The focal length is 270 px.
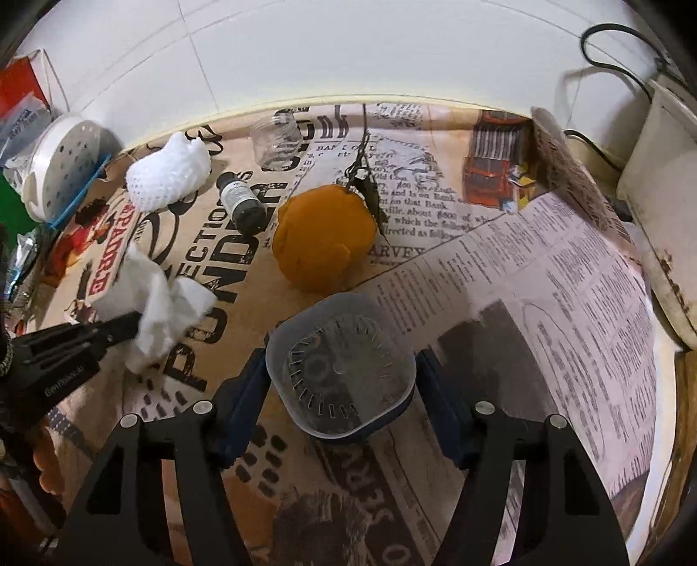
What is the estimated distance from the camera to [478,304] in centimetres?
15.1

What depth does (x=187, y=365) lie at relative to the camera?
0.154 meters

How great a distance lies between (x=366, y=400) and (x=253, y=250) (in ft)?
0.441

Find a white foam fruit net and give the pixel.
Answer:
[168, 175]

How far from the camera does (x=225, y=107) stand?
260 millimetres

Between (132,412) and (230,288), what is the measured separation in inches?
5.02

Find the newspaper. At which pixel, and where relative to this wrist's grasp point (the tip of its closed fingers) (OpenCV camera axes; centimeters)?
(545,305), offset (13.8, -2.4, 1.4)

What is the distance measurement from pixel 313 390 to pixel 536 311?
0.485 feet

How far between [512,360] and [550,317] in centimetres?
4.6

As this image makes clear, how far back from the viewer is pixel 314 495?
110 millimetres

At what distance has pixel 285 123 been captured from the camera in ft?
0.812

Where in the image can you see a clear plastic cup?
(279, 140)

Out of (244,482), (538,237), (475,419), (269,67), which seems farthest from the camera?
(269,67)

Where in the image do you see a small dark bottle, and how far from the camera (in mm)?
(241,203), 188 mm

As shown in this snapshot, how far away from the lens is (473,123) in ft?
0.711

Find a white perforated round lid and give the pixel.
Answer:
(61, 166)

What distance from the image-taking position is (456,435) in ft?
0.219

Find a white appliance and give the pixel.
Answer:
[661, 209]

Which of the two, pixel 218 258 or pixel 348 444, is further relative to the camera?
pixel 218 258

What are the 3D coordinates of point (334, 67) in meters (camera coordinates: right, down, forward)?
(-0.006, -0.228, 0.208)

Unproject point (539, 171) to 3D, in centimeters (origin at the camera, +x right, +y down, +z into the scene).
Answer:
(20.9, -12.2, 20.4)

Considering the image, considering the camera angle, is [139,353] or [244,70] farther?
[244,70]

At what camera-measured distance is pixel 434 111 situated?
0.719ft
